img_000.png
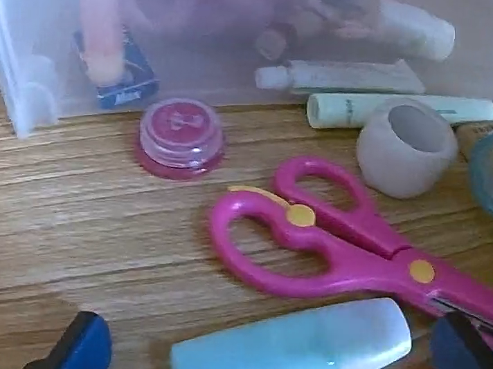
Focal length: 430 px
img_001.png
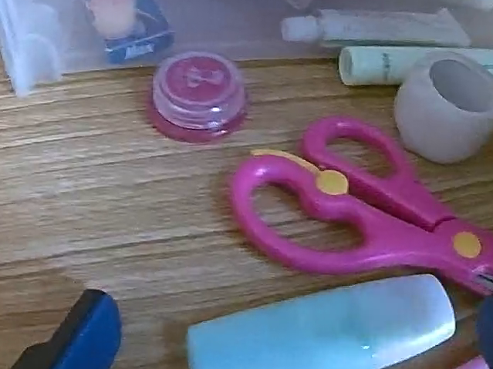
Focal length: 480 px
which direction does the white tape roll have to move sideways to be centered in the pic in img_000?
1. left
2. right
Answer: 1.
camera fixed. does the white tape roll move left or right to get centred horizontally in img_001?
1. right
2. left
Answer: 2.
